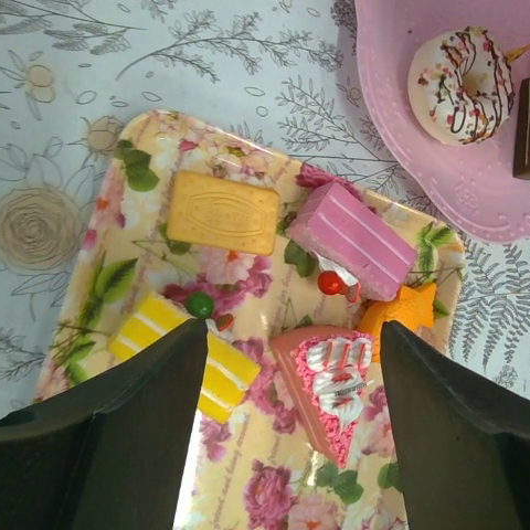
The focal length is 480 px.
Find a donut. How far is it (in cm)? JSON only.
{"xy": [459, 87], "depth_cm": 27.1}
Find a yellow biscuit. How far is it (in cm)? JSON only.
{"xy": [222, 210], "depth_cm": 24.2}
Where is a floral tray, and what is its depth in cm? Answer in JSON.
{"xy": [262, 483], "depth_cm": 25.7}
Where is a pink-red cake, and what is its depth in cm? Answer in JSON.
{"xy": [324, 353], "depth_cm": 23.1}
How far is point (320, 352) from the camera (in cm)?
23.0
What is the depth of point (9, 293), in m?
0.21
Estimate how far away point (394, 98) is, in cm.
29.0
